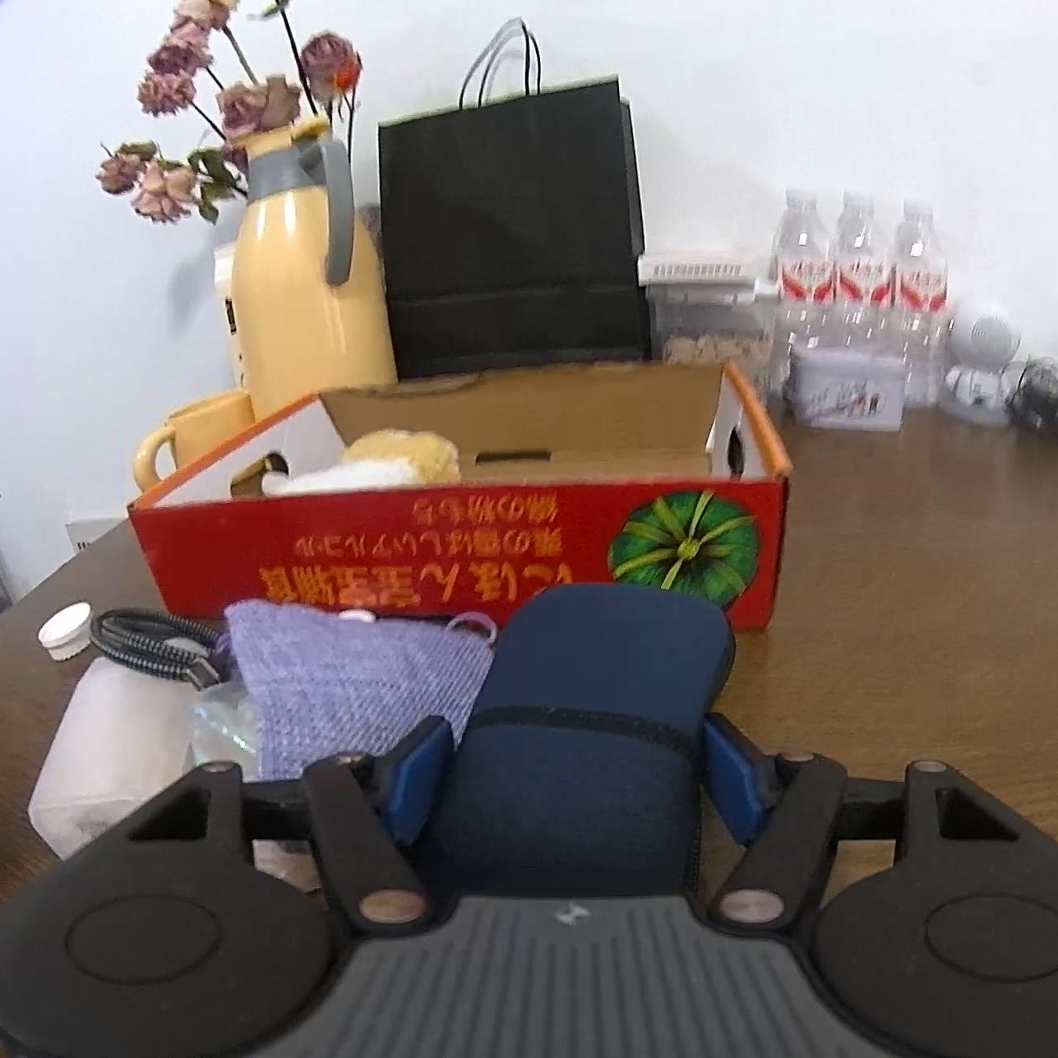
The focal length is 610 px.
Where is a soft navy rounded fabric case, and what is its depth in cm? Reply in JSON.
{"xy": [571, 785], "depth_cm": 11.4}
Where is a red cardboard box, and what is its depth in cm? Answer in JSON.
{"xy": [686, 499], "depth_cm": 22.2}
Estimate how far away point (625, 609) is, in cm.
14.8
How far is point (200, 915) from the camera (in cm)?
4.7
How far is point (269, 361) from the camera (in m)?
0.445
